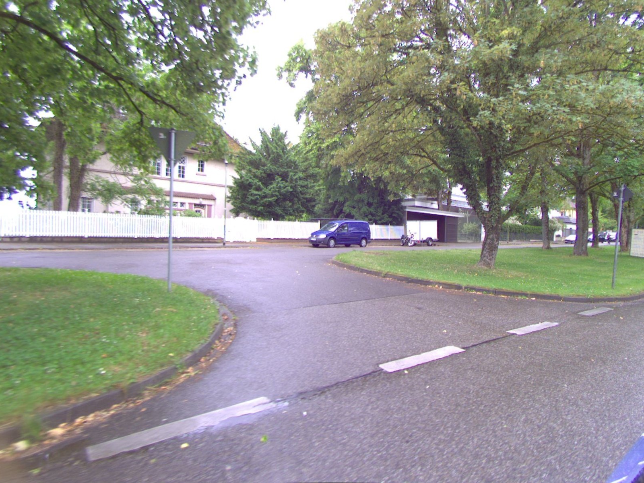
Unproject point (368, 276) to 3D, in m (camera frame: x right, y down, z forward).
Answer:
(1.38, 0.99, 11.75)

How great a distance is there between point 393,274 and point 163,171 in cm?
2408

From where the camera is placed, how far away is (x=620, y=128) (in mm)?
9662

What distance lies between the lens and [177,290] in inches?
299

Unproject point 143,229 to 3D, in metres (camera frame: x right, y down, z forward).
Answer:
(-10.03, -0.68, 22.80)

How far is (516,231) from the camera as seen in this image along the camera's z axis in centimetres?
5590

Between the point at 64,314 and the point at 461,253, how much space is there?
58.4 ft

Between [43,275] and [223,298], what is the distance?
409 centimetres

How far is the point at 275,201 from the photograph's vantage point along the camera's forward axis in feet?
94.2

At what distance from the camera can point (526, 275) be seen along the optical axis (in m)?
13.1

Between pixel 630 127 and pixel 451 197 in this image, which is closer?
pixel 630 127

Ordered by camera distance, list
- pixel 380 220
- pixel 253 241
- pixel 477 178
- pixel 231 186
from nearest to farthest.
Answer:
pixel 477 178 → pixel 253 241 → pixel 231 186 → pixel 380 220

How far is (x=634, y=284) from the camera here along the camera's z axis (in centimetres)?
1189

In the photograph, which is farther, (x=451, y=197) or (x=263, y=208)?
(x=451, y=197)

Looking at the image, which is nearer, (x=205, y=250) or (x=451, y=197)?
(x=205, y=250)

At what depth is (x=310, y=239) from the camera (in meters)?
26.2

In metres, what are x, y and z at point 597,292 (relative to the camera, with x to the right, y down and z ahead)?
(7.08, 1.24, 10.05)

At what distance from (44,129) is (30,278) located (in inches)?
154

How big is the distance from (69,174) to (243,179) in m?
10.4

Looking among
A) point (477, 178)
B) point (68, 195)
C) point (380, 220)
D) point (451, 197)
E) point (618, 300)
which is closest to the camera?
point (618, 300)

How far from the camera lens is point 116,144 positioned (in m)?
8.83

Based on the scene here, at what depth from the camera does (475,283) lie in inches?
414

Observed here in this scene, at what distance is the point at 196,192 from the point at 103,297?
26566 mm
